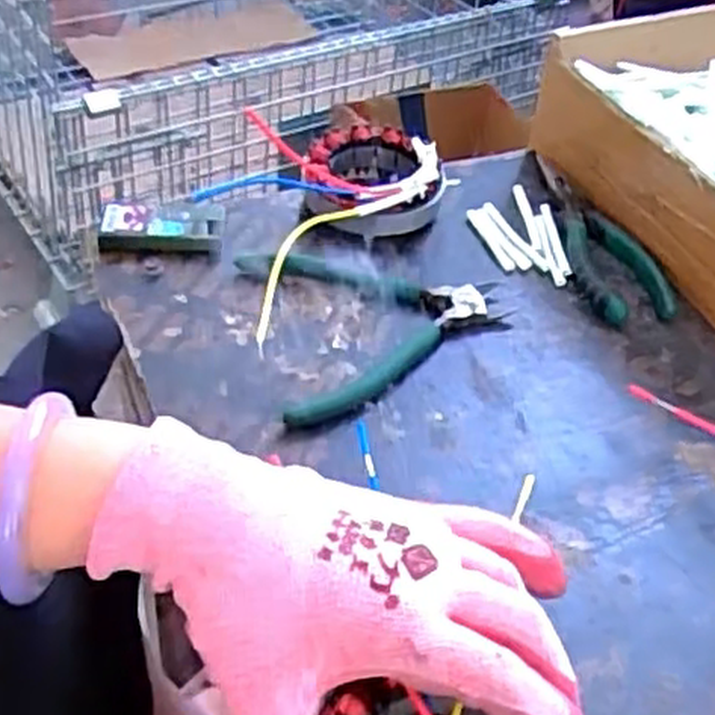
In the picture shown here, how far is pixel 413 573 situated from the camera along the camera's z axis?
0.32 meters

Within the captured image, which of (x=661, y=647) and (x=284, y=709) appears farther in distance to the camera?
(x=661, y=647)

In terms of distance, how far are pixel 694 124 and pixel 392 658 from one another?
0.41 m

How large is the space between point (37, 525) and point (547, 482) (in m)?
0.23

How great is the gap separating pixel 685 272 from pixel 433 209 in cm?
15.9

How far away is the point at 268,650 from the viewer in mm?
310

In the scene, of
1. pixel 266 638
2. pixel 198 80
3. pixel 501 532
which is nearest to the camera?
pixel 266 638

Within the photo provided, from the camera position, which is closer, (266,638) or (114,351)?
(266,638)

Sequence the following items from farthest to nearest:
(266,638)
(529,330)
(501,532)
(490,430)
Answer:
(529,330) → (490,430) → (501,532) → (266,638)

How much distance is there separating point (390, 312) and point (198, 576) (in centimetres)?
22.9

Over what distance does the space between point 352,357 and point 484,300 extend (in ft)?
0.28

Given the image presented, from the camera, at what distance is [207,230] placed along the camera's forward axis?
535 mm

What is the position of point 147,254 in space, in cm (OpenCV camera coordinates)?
(-11.7, -5.9, 53.0)

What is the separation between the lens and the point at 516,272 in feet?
1.78

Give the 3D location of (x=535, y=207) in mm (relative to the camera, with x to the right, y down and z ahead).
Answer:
(116, -97, 586)

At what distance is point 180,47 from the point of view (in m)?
1.67

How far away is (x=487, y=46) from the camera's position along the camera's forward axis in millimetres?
1264

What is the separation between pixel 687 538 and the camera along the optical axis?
1.412 ft

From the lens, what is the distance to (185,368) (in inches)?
18.79

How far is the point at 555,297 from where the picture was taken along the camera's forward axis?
0.54 meters

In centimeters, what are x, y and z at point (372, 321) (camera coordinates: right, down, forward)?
(0.9, -2.0, 50.7)

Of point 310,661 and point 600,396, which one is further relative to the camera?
point 600,396

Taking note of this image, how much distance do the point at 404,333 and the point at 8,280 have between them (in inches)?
40.18
